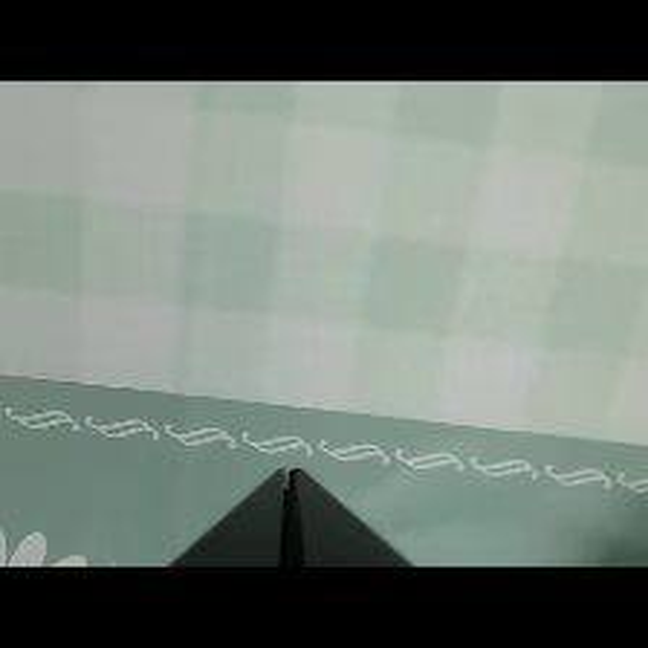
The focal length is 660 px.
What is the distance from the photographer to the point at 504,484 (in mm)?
317

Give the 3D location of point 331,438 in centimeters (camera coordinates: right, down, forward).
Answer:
(2.3, 3.6, 30.8)

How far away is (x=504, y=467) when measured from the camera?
314 millimetres

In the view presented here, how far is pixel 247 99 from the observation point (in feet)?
0.871

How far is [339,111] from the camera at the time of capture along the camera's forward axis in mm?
267

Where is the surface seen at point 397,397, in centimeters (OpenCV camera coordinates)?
(5.3, 1.7, 30.3)

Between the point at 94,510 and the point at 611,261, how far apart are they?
25.9cm

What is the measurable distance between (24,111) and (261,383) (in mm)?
148

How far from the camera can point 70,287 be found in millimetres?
286

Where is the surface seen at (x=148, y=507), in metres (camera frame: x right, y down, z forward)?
(-0.063, 0.070, 0.315)

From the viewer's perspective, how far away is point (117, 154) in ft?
0.885

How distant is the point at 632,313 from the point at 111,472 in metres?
0.246

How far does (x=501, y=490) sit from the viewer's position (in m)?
0.317

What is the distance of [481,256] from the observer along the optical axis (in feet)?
0.935

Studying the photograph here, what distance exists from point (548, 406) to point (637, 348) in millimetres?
46

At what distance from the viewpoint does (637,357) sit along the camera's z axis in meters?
0.300

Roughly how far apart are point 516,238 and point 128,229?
0.164m

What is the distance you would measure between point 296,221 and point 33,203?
0.109 meters
